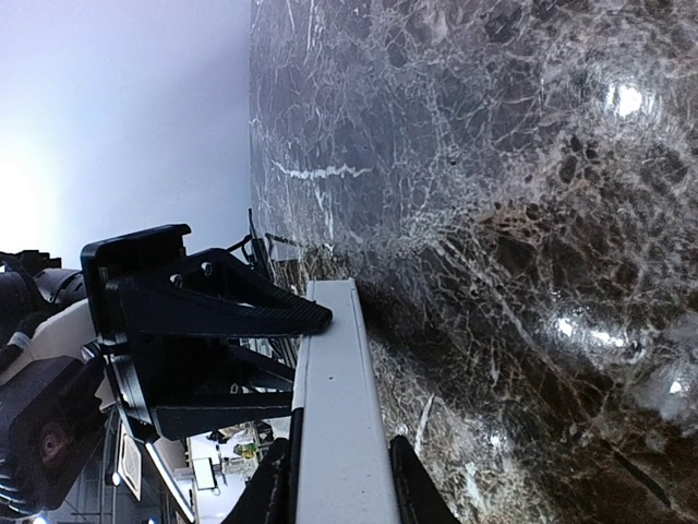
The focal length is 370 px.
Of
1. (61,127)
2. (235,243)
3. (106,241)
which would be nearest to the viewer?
(106,241)

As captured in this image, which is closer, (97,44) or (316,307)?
(316,307)

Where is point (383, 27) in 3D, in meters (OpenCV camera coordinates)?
(0.018, -0.093, 0.128)

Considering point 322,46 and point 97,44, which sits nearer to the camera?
point 322,46

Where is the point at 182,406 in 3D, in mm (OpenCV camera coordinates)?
(-67, 61, 143)

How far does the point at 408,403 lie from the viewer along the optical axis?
5.81 inches

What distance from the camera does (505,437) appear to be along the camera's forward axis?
90 millimetres

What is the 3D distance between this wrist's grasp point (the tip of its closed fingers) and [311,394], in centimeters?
1.8

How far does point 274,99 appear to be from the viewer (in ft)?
1.190

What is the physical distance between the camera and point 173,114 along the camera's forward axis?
1.994 feet

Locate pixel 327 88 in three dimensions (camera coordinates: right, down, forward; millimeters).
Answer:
(-7, -100, 200)

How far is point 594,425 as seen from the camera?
61 millimetres

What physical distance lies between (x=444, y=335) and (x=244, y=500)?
0.081m

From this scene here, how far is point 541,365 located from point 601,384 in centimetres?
1.8

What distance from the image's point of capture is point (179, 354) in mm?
170

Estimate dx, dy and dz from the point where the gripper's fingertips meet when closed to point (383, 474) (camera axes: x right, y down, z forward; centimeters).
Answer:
(0.9, -0.6, -2.2)

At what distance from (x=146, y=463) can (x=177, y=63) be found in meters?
6.176

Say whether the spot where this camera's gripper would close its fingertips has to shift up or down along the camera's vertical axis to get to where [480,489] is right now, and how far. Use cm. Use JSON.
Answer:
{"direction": "down", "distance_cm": 2.2}

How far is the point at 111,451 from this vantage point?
4132 millimetres

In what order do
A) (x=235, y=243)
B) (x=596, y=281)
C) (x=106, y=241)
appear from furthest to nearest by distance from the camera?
(x=235, y=243), (x=106, y=241), (x=596, y=281)

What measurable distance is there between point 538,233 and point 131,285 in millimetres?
134

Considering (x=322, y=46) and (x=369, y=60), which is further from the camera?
(x=322, y=46)

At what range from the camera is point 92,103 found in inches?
21.41

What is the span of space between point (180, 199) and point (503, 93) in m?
0.709

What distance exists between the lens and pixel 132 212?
66.6 cm

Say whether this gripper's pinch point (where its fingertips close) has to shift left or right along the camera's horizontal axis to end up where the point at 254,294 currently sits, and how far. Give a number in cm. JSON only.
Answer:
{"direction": "left", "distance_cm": 3.7}
